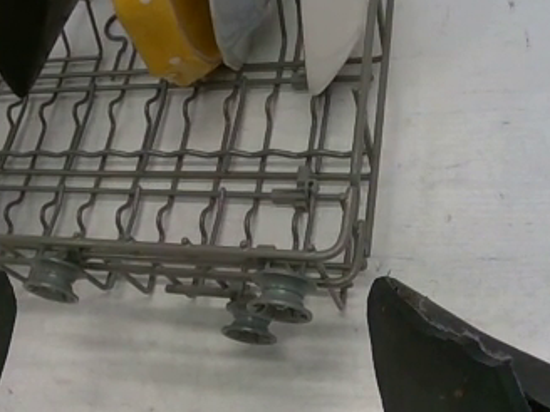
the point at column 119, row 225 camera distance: 42 cm
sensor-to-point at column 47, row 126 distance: 48 cm
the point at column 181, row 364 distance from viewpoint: 37 cm
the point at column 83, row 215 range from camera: 43 cm
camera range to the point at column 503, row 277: 36 cm
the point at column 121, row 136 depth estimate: 46 cm
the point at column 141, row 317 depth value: 39 cm
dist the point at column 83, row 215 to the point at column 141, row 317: 9 cm
